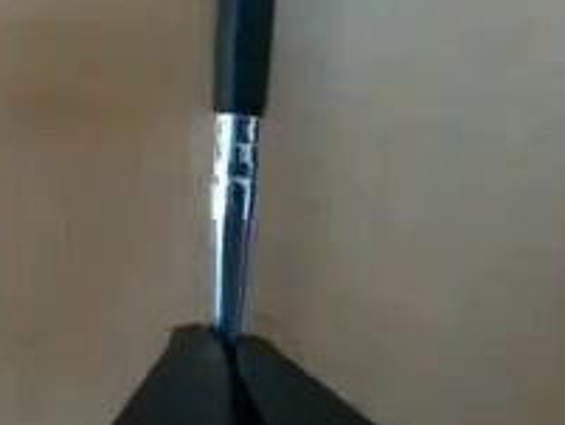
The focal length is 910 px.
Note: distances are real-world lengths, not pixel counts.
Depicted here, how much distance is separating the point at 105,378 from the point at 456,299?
43 millimetres

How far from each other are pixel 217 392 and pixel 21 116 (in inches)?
1.50

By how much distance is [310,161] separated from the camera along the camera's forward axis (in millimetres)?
106

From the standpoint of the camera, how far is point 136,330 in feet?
0.346

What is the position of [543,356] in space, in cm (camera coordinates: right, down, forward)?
(3.1, 1.7, 11.5)

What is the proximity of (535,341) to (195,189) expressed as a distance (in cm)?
4.5

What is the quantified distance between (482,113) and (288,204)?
0.97 inches

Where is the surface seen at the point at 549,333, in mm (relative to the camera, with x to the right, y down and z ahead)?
(32, 15, 115)

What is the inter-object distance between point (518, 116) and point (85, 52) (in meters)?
0.050

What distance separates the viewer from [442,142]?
0.109m

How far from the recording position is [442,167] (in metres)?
0.109

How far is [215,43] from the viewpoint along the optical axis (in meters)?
0.102

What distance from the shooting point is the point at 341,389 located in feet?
0.366

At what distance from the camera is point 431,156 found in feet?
0.357

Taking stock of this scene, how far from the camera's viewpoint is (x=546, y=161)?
4.39 inches

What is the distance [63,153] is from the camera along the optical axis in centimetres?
10.1

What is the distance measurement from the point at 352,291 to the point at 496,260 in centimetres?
1.7

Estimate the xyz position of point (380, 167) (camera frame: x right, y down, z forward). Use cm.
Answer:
(1.1, -0.5, 10.8)
